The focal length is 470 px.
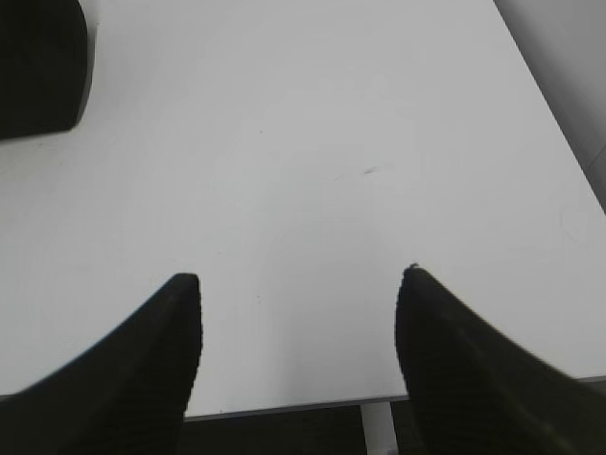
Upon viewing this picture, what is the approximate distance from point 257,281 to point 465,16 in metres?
0.277

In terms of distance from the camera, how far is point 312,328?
265mm

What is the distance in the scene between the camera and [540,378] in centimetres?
7.4

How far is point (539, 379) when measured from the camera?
0.074 meters

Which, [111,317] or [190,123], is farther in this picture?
[190,123]

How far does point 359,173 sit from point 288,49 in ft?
0.439

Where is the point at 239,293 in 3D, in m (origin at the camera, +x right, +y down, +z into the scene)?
(-0.037, 0.038, 0.278)

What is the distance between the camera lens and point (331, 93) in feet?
1.145

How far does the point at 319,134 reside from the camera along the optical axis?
0.331 m

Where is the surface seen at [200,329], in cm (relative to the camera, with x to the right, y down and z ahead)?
(-2.6, 2.5, 11.9)

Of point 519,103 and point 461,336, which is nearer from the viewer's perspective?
point 461,336

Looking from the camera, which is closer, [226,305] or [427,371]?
[427,371]

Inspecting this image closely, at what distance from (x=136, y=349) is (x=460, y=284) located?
0.223 meters

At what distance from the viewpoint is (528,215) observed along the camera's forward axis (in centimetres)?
29.0

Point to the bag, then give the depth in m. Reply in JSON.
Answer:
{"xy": [34, 64], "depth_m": 0.313}

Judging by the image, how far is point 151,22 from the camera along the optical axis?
40.6 cm

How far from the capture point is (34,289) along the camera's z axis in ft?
0.946

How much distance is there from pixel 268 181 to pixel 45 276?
0.490 ft
